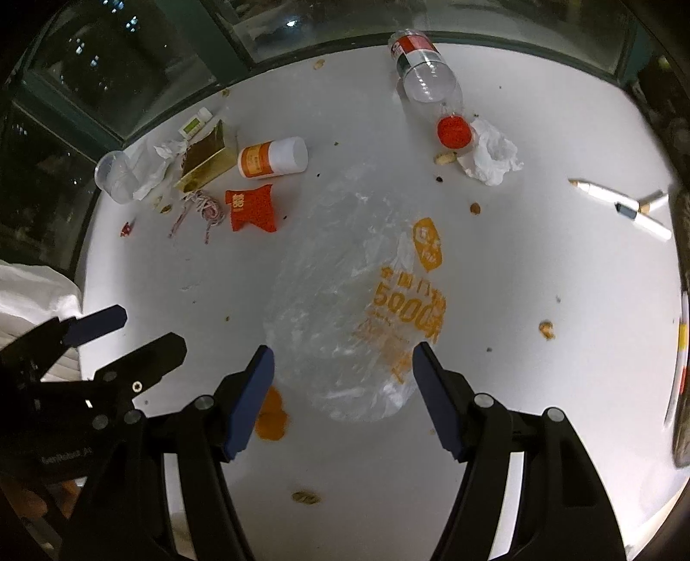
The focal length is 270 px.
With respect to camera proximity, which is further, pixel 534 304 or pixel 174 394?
pixel 174 394

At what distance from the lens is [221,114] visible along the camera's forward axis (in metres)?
0.358

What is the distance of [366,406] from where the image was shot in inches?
7.61

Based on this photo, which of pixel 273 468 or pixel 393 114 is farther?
pixel 393 114

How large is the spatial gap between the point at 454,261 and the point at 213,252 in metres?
0.250

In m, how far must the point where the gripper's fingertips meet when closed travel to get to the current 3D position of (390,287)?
0.084

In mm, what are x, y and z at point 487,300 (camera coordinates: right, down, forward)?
(116, 12, 189)

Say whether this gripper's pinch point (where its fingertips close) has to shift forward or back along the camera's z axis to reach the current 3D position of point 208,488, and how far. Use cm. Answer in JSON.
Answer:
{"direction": "back", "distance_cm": 8.8}

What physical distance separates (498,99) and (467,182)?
16.3 cm

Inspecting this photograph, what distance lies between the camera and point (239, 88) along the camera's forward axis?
370 millimetres

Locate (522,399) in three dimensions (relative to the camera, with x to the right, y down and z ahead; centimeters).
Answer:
(14.4, 9.1, 16.1)

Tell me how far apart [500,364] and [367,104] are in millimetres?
317

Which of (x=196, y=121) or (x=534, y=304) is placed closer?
(x=534, y=304)

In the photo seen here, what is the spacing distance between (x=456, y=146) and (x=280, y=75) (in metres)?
0.349

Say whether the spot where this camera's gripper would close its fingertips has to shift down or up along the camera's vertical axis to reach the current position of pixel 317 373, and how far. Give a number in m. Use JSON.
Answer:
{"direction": "down", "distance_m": 0.037}

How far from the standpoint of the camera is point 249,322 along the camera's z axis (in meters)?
0.239

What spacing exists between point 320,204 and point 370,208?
0.050 metres

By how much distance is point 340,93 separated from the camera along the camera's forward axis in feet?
0.952

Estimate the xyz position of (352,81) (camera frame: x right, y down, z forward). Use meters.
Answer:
(0.014, -0.289, 0.292)

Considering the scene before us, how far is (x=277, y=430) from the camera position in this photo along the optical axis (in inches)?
8.10

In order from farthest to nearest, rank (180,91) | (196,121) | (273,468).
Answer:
(180,91)
(196,121)
(273,468)

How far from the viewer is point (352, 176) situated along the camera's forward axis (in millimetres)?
249

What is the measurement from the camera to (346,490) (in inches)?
6.96

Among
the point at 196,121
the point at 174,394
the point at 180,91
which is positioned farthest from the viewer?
the point at 180,91

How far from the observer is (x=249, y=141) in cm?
30.8

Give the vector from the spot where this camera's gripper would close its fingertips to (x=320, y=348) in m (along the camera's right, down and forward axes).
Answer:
(-0.019, 0.016, 0.086)

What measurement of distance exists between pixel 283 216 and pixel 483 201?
0.195 meters
